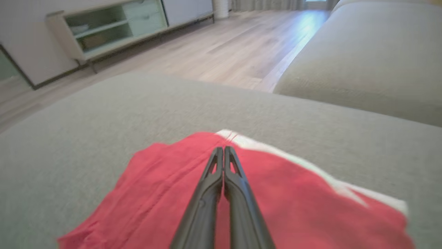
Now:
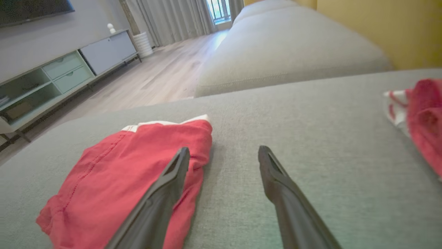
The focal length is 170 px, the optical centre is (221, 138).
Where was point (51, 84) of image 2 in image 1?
[126, 24]
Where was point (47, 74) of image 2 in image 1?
[125, 13]
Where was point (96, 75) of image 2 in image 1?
[169, 26]
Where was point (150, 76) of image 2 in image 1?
[219, 41]
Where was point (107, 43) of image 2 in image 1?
out of view
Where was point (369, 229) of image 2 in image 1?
out of view
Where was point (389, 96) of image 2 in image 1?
out of view
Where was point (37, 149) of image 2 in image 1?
[94, 98]
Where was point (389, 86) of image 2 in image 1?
out of view
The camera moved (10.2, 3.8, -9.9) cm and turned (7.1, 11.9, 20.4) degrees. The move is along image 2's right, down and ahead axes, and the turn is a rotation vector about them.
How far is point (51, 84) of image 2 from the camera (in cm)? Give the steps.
Same point in image 1: (126, 24)
Lens distortion: too large to triangulate
Estimated depth ≈ 158.5 cm
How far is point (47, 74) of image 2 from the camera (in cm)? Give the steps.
Same point in image 1: (125, 13)
Lens distortion: too large to triangulate
Estimated depth ≈ 153.4 cm
